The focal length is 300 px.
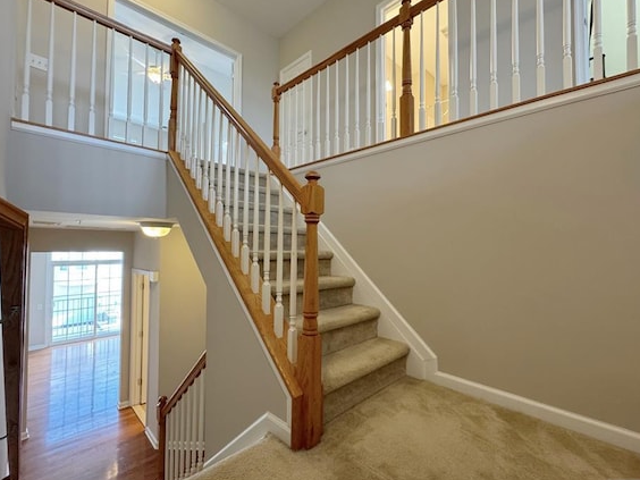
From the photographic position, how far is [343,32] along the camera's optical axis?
144 inches

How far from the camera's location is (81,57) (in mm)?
2932

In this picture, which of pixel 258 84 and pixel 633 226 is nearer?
pixel 633 226

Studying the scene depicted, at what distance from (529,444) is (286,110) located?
3.17 m

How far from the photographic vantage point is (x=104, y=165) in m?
2.10

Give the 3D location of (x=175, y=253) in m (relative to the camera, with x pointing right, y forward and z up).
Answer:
(-1.87, 3.89, -0.17)

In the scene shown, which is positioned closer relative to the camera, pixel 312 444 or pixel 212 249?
pixel 312 444

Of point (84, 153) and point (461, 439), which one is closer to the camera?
point (461, 439)

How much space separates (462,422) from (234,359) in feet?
3.92

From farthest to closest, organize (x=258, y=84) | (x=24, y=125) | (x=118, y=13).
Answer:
(x=258, y=84) → (x=118, y=13) → (x=24, y=125)

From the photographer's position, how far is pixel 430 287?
6.23 feet

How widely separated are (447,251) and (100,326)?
9.09 m

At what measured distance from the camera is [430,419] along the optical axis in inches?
58.0

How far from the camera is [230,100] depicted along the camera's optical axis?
14.1ft

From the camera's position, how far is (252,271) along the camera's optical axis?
1607 mm

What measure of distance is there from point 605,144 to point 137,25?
4.96 meters

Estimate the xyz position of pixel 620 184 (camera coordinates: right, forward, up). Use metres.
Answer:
(1.27, 1.30, 0.24)

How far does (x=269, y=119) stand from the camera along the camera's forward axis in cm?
449

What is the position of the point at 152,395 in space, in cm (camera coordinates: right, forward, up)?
(-229, 411, -212)

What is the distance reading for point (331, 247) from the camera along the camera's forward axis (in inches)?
97.5

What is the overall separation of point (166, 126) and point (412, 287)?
8.50 ft

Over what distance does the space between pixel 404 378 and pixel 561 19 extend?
2.65m

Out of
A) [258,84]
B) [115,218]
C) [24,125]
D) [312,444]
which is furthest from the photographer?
[258,84]
